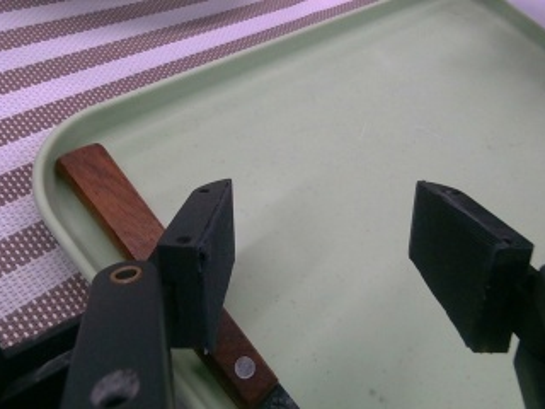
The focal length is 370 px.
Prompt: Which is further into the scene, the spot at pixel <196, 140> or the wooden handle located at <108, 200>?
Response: The spot at pixel <196, 140>.

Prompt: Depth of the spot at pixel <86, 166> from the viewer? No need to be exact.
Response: 0.12 m.

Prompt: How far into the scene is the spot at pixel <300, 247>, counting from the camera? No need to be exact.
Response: 0.14 m.

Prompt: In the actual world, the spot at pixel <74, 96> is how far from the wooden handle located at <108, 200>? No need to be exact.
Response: 0.06 m.

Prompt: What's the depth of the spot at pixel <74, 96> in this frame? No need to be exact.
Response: 0.15 m.

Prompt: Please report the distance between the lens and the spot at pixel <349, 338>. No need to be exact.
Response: 0.13 m.

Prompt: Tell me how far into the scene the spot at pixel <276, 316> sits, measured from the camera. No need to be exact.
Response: 0.13 m.

